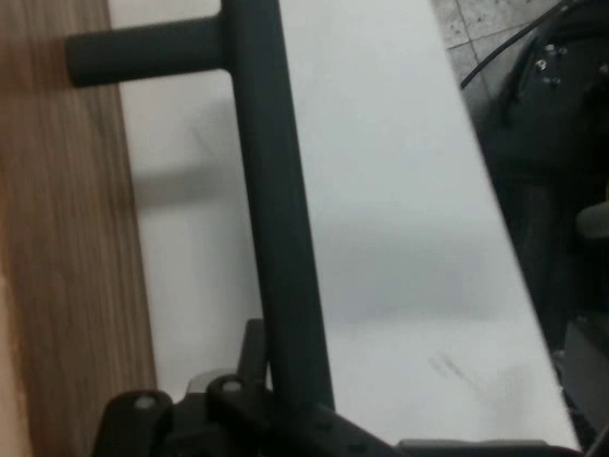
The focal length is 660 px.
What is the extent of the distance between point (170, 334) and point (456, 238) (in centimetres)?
11.0

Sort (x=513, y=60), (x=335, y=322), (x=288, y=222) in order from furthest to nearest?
(x=513, y=60) > (x=335, y=322) > (x=288, y=222)

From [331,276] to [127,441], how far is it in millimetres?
138

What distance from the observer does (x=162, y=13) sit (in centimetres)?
24.9

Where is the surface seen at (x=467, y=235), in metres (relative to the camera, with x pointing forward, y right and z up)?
(0.243, 0.060, -0.003)

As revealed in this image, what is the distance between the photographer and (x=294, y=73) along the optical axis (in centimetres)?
24.6

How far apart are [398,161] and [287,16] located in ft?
0.226

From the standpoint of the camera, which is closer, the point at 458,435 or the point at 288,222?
the point at 288,222

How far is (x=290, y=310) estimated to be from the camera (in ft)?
0.436

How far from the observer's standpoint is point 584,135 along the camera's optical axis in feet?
2.219

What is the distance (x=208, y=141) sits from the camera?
243mm

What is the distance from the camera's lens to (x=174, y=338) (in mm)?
240

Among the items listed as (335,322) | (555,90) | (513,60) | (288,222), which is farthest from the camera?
(513,60)

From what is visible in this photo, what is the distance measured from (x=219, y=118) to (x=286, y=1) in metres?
0.051

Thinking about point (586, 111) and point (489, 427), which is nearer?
point (489, 427)

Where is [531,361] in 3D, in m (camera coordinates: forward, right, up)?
(0.242, 0.082, -0.049)

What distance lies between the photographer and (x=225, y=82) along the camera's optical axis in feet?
0.802

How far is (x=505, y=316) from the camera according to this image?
24.2 cm

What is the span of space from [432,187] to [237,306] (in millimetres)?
84

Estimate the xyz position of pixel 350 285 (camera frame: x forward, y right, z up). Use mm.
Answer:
(241, 17, -21)

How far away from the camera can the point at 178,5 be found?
247 millimetres

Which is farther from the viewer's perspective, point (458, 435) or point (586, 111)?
point (586, 111)

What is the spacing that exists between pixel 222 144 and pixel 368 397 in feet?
0.351
